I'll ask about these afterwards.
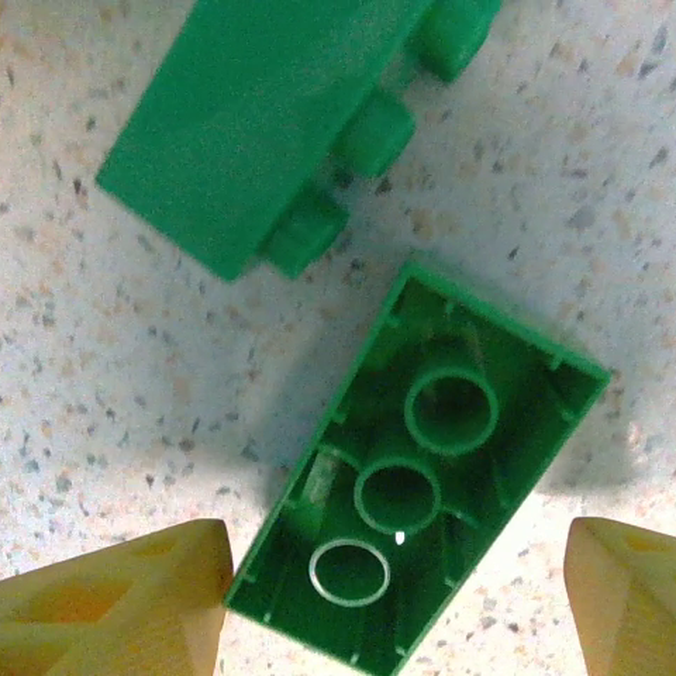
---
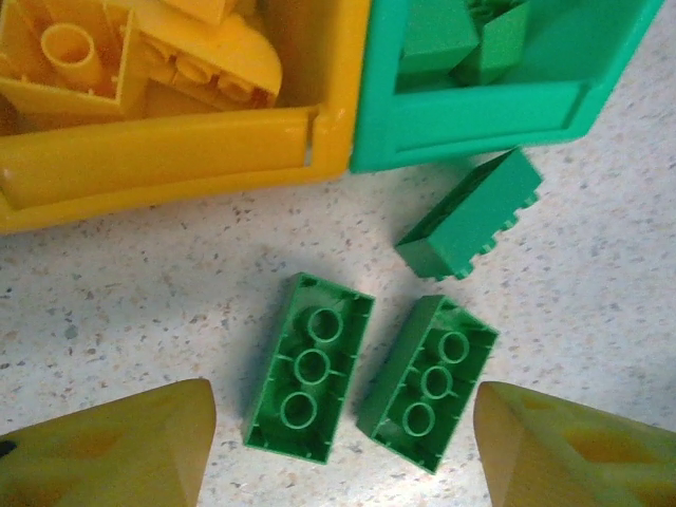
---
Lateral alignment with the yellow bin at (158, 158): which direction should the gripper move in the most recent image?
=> Left.
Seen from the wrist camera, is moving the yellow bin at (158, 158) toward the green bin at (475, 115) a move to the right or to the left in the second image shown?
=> Right.
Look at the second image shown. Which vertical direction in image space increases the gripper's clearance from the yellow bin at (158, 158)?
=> Down.
